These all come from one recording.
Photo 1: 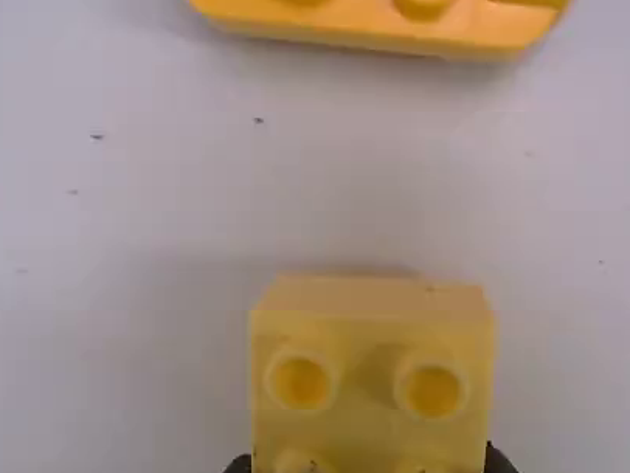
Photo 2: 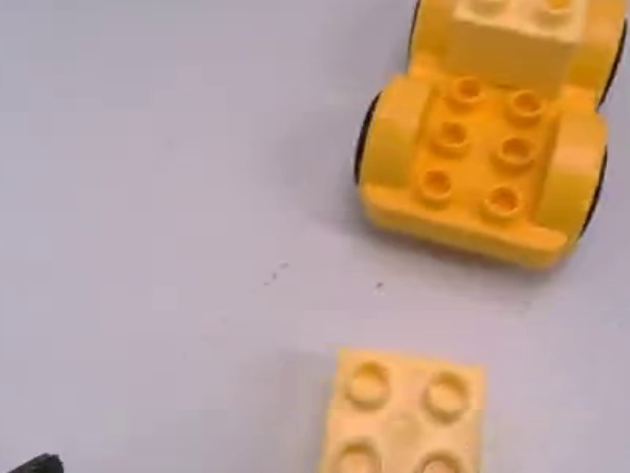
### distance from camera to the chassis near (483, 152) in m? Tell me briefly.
0.15 m or so.

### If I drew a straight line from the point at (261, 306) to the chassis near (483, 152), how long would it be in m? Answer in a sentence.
It's about 0.07 m.

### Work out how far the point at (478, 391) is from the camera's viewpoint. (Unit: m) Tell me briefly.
Around 0.12 m.

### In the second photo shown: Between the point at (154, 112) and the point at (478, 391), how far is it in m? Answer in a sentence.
My estimate is 0.13 m.

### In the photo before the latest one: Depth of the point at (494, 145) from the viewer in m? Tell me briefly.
Maybe 0.10 m.

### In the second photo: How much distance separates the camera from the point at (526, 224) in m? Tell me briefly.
Somewhere near 0.14 m.

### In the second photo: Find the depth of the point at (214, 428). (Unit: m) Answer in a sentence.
The point at (214, 428) sits about 0.14 m away.

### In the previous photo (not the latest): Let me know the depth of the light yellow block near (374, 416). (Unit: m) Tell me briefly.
Estimated at 0.08 m.

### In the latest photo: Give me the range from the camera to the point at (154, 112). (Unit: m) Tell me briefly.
About 0.20 m.

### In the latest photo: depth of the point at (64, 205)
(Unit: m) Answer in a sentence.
It's 0.18 m away.

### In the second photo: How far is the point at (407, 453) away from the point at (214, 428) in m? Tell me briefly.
About 0.05 m.

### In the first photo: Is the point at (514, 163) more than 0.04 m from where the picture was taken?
yep

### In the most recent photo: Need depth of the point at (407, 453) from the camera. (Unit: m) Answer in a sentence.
It's 0.12 m away.

